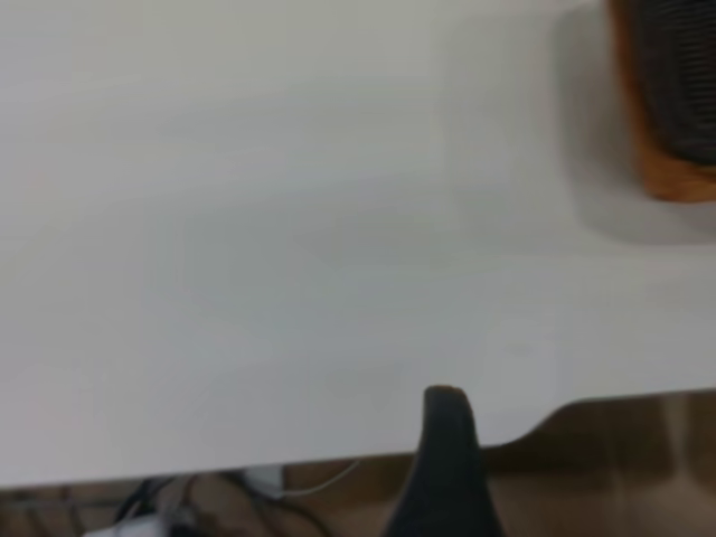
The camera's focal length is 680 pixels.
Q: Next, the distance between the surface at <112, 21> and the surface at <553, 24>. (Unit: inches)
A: roughly 14.4 inches
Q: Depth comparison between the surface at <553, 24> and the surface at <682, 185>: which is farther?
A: the surface at <553, 24>
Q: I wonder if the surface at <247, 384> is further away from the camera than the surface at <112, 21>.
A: no
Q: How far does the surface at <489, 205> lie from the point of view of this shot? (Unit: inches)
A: roughly 20.4 inches
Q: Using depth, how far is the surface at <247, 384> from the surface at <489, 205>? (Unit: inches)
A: roughly 8.7 inches
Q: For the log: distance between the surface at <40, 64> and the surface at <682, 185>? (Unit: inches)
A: roughly 19.5 inches
